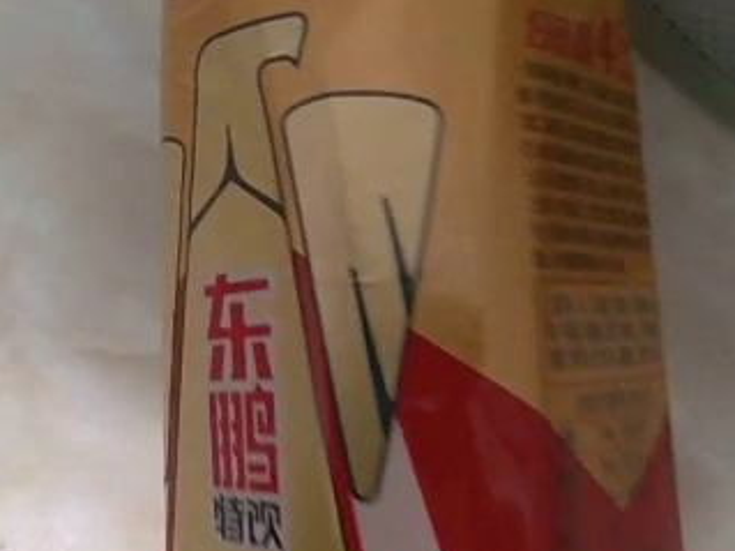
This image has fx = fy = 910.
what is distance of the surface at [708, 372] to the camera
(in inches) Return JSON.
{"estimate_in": 6.7}
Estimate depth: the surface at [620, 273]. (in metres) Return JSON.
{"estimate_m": 0.109}
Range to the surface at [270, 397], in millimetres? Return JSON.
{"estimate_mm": 103}
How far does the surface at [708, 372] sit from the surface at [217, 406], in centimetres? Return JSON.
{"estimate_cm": 10.4}
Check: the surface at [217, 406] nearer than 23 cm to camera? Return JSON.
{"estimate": true}
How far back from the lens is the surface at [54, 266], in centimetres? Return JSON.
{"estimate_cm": 16.4}
